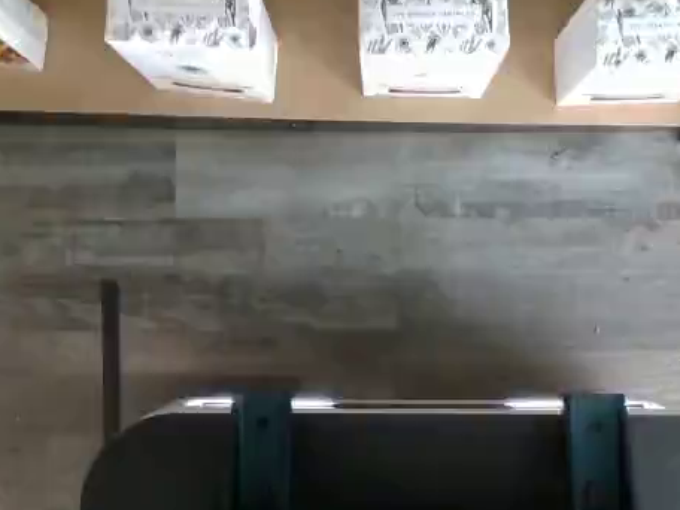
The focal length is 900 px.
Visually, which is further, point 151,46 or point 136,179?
point 136,179

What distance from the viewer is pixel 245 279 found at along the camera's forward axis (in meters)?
1.001

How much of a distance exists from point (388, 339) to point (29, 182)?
0.436 m

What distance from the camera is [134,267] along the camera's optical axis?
1.007 meters

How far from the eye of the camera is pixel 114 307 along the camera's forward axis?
100.7cm

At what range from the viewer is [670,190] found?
0.988m

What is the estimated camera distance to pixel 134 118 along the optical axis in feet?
3.325

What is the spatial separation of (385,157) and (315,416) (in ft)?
1.414

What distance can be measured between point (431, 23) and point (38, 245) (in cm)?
52.2

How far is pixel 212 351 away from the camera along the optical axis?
3.283ft

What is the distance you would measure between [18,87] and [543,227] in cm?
57.8

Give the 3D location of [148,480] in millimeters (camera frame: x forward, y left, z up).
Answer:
(659, 140, -166)

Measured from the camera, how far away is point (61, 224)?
101.2 cm

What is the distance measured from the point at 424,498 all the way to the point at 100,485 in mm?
238

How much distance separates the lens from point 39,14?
922 millimetres

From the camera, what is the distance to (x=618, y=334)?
984mm

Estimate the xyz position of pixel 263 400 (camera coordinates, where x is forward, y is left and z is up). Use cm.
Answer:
(64.0, 5.5, -10.4)

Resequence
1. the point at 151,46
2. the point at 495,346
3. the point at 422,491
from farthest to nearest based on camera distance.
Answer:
the point at 495,346 > the point at 151,46 > the point at 422,491

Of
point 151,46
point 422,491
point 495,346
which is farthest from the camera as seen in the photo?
point 495,346

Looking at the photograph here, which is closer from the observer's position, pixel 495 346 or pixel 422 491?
pixel 422 491

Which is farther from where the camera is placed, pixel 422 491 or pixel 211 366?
pixel 211 366

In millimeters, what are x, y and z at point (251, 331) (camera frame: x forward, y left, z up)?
(999, 99, -86)

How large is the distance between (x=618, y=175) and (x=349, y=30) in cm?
33.4
